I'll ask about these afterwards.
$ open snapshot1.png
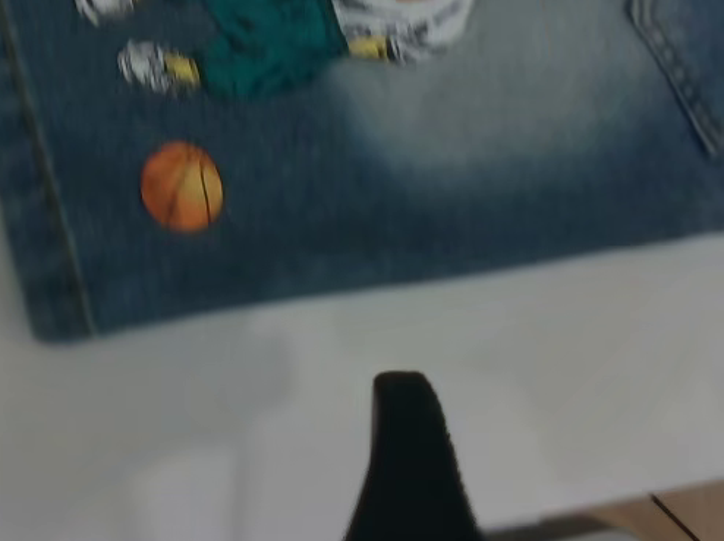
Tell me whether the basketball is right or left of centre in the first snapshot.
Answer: left
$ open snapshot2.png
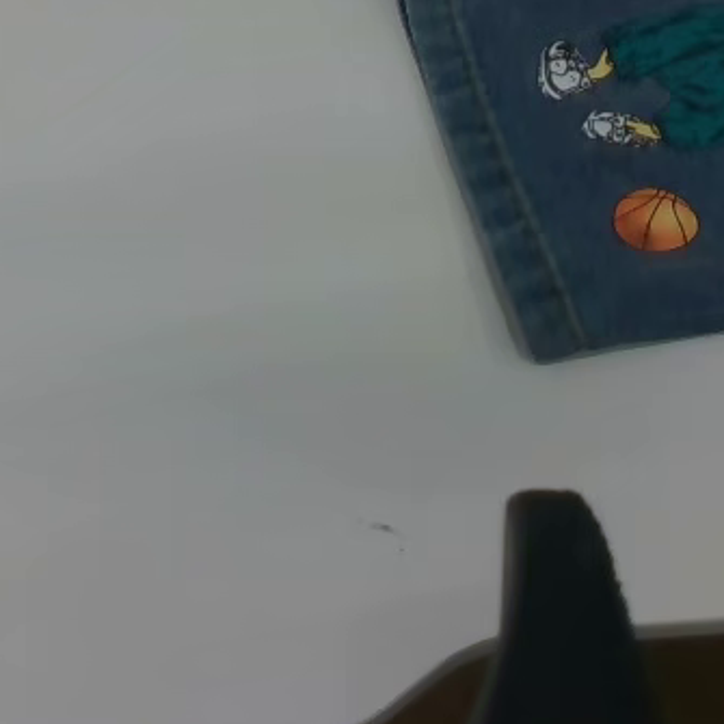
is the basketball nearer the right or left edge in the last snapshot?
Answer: right
